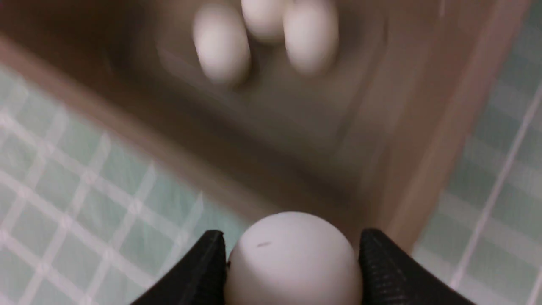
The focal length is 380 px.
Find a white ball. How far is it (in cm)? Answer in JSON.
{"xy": [294, 267], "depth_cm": 9.5}
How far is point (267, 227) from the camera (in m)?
0.11
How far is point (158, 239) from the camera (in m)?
0.30
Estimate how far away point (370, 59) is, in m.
0.27
